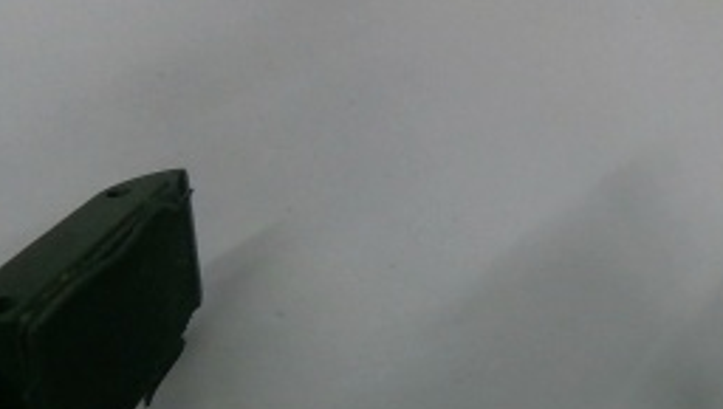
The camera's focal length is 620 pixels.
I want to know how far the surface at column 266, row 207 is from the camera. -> 12.1 cm
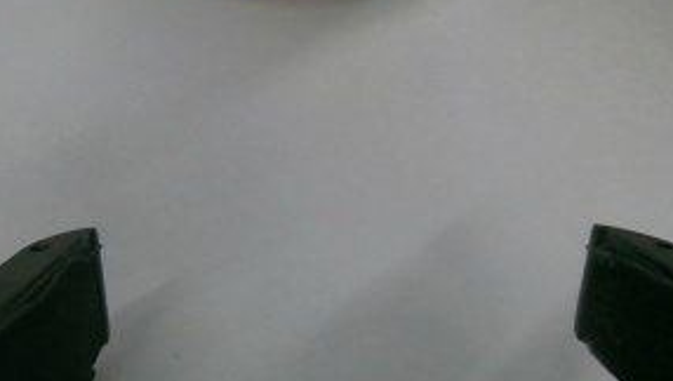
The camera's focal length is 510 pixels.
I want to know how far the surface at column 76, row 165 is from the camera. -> 12.6 cm
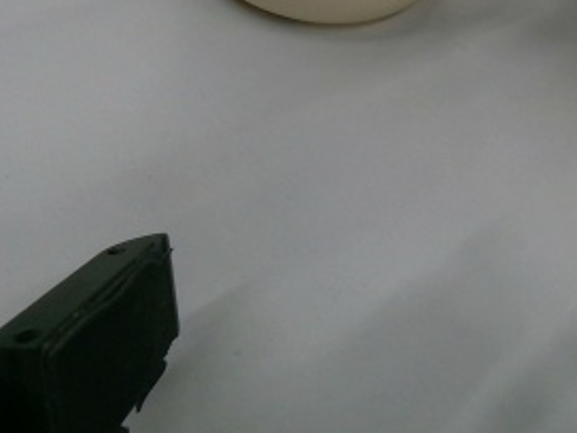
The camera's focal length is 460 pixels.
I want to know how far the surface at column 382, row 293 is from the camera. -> 12.0 cm
